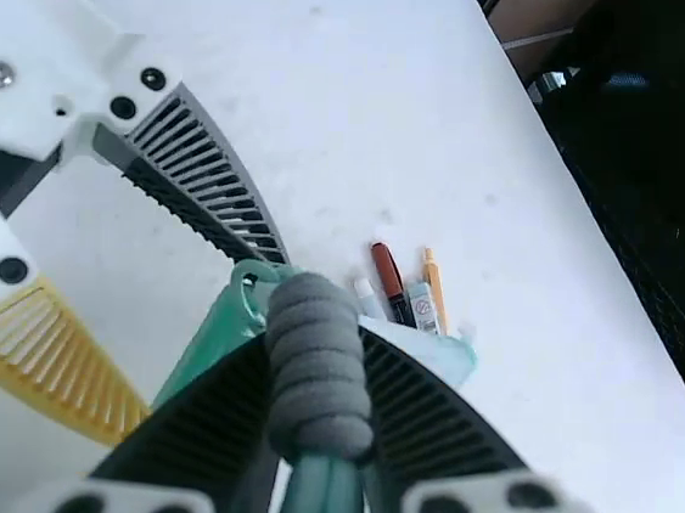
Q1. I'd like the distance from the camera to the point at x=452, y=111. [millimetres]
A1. approx. 481 mm

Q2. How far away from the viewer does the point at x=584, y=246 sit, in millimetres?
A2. approx. 490 mm

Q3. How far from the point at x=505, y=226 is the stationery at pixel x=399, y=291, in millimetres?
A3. approx. 133 mm

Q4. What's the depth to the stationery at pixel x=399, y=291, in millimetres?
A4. approx. 384 mm

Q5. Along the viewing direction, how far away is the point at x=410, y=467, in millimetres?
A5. approx. 86 mm

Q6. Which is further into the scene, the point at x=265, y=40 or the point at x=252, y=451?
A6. the point at x=265, y=40

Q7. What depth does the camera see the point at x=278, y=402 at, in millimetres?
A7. approx. 99 mm

